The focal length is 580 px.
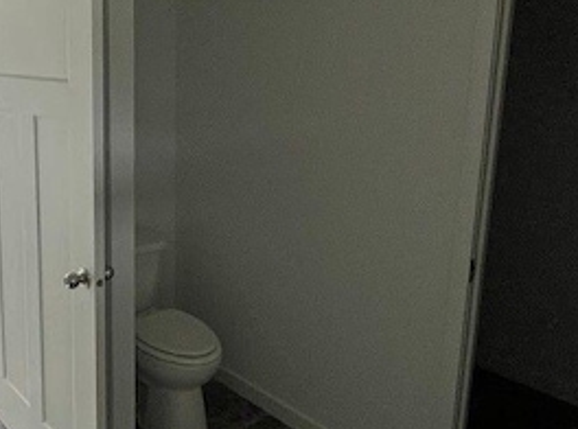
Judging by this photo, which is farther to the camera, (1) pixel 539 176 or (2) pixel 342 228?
(1) pixel 539 176

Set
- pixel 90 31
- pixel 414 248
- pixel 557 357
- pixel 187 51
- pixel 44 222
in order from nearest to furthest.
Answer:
1. pixel 90 31
2. pixel 44 222
3. pixel 414 248
4. pixel 187 51
5. pixel 557 357

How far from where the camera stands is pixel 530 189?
3021mm

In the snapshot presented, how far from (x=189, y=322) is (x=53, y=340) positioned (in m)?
0.72

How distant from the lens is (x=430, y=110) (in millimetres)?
1984

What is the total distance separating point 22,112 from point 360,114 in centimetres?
117

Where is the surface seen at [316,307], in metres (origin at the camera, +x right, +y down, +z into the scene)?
(0.07, 0.35, 2.44)

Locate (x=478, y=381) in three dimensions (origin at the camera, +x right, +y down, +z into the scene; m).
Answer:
(0.82, 0.77, 3.19)

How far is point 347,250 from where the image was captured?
230cm

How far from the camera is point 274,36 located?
7.56 ft

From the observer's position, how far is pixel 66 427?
188 cm

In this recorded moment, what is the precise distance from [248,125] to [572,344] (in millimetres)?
1749

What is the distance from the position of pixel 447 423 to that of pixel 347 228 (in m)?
0.69

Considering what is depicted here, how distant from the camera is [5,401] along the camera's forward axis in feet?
7.39

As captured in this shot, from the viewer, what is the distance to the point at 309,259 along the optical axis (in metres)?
2.42

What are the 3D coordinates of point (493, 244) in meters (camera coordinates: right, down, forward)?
(0.91, 0.12, 3.17)

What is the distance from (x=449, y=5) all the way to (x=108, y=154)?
3.69 feet

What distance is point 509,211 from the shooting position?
3103 millimetres

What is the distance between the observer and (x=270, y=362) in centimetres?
267

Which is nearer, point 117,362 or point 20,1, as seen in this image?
point 20,1

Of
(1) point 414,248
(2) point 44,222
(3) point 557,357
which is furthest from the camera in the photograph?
(3) point 557,357

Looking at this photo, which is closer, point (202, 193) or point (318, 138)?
point (318, 138)

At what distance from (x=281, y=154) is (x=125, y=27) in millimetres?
929
